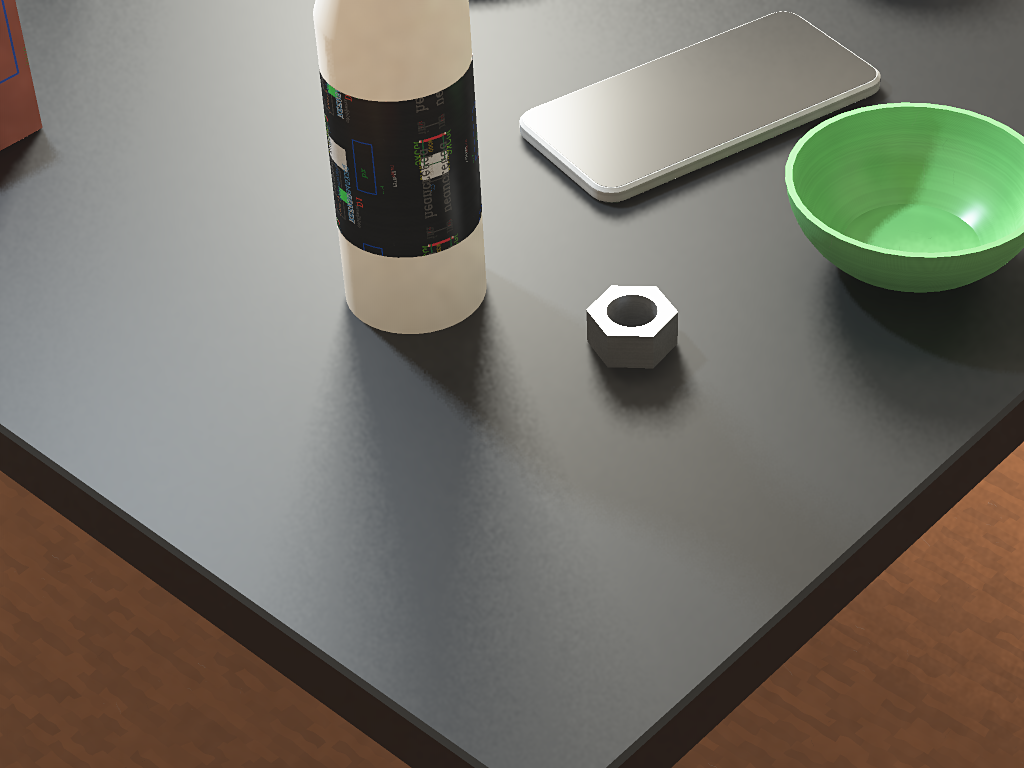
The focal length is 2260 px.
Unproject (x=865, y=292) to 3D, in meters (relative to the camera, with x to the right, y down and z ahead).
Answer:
(0.148, -0.038, 0.943)

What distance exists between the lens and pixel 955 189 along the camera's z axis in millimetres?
976

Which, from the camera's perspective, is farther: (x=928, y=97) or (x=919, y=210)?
(x=928, y=97)

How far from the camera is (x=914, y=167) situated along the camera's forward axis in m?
0.982

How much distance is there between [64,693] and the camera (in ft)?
6.132

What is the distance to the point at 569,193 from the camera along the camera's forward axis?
3.294 feet

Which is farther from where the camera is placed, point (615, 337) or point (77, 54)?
point (77, 54)

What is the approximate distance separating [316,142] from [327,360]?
0.515 ft

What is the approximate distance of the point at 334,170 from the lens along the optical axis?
2.956 feet

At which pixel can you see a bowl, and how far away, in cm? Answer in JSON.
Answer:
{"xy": [910, 194], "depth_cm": 98.1}

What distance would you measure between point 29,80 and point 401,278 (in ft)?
0.783

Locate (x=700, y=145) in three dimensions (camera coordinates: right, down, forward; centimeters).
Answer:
(8.5, -10.7, 101.3)

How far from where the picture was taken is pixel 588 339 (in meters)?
0.924

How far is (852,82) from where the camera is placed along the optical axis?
104.7cm

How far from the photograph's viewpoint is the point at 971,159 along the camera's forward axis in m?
0.973

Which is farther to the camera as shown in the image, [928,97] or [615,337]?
[928,97]

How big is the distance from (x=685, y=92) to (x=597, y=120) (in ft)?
0.151

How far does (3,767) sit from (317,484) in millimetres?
1037
